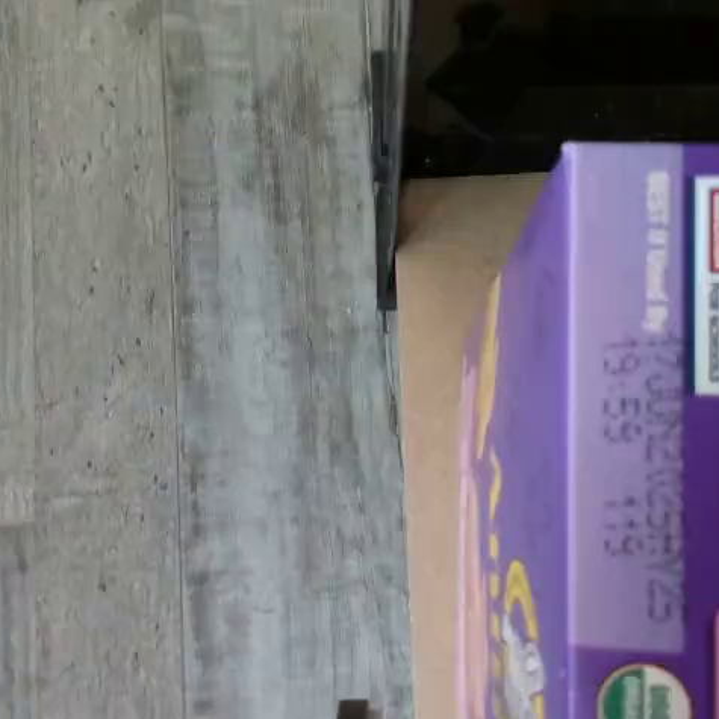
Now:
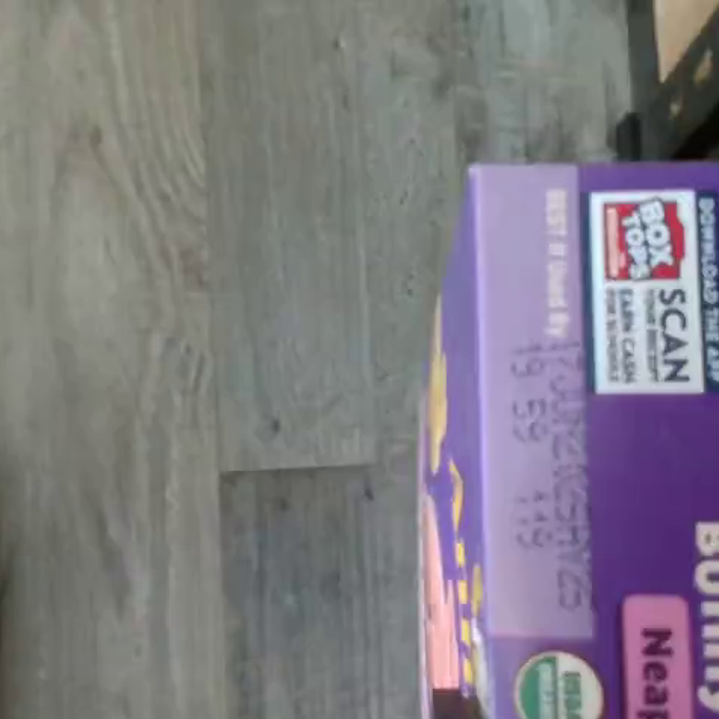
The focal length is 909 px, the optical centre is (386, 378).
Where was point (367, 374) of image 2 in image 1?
[27, 401]
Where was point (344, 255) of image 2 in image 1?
[3, 239]
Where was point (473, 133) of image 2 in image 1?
[184, 79]
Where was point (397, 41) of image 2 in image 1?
out of view
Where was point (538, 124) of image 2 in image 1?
[270, 68]
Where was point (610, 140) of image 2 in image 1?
[367, 89]
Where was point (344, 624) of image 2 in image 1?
out of view
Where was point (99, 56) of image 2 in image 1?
out of view
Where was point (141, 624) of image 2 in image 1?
out of view
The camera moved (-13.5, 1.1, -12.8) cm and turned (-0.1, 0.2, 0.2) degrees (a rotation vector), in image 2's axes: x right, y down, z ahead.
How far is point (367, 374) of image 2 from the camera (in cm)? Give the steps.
Match in image 1: (27, 401)
Lens distortion: small
Corrected for the turn = (27, 401) rotated by (0.1, -0.2, -0.2) degrees = (23, 401)
Disparity in x = 23 - 367 = -344 px
Pixels from centre = 23 - 386 = -363 px
Depth = (focal length * move right - pixels from centre * move ahead) / disparity = (909 * (-13.5) - (-363) * (-12.8)) / (-344) = (-12271.5 - 4646.4) / (-344) = -16917.9 / (-344) = 49.2 cm
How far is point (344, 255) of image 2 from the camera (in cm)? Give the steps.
Match in image 1: (3, 239)
Lens distortion: small
Corrected for the turn = (3, 239) rotated by (0.1, -0.2, -0.2) degrees = (-1, 239)
Disparity in x = -1 - 344 = -345 px
Pixels from centre = -1 - 386 = -387 px
Depth = (focal length * move right - pixels from centre * move ahead) / disparity = (909 * (-13.5) - (-387) * (-12.8)) / (-345) = (-12271.5 - 4953.6) / (-345) = -17225.1 / (-345) = 49.9 cm
